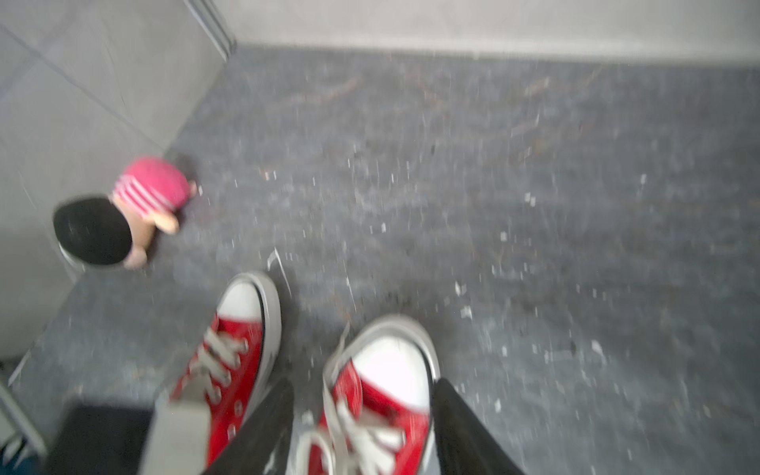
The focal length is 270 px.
| fingertip distance (the shoe near (373, 434)) | 0.150 m |
